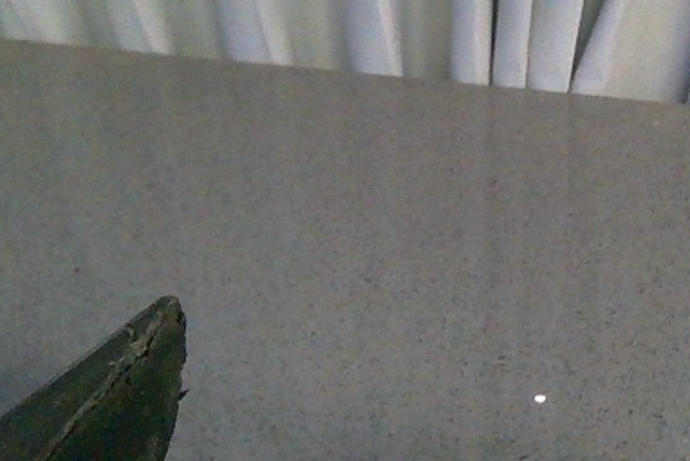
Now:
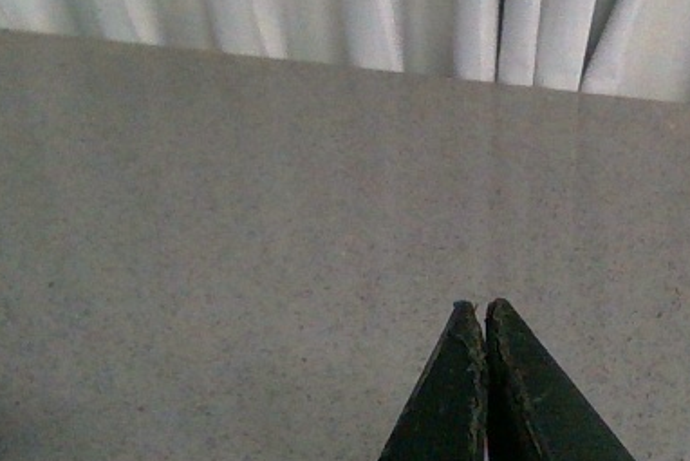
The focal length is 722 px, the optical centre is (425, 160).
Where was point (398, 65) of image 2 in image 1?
[398, 71]
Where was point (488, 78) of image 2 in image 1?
[483, 81]
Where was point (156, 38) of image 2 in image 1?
[168, 48]
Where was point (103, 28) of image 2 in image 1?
[118, 38]
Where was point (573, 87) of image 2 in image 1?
[563, 88]
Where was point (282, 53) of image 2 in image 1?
[288, 61]
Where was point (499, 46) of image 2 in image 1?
[493, 51]
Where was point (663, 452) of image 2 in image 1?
[643, 410]
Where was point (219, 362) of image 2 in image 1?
[235, 336]
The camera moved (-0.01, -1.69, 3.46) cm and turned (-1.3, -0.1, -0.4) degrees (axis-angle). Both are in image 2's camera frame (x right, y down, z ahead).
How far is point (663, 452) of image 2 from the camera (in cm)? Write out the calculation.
Match in image 1: (643, 410)
Lens distortion: small
Corrected for the turn = (643, 410) rotated by (1.3, 0.1, 0.4) degrees = (641, 393)
Disparity in y = 393 - 452 = -59 px
Pixels from centre = 393 - 160 = 233 px
Depth = (focal length × move down - pixels from centre × move ahead) / disparity = (722 × (-1.69) - 233 × 3.46) / (-59) = (-1220.18 - 806.18) / (-59) = -2026.36 / (-59) = 34.3 cm
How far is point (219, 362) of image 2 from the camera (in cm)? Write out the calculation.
Match in image 1: (235, 336)
Lens distortion: small
Corrected for the turn = (235, 336) rotated by (1.3, 0.1, 0.4) degrees = (236, 317)
Disparity in y = 317 - 362 = -45 px
Pixels from centre = 317 - 160 = 157 px
Depth = (focal length × move down - pixels from centre × move ahead) / disparity = (722 × (-1.69) - 157 × 3.46) / (-45) = (-1220.18 - 543.22) / (-45) = -1763.4 / (-45) = 39.2 cm
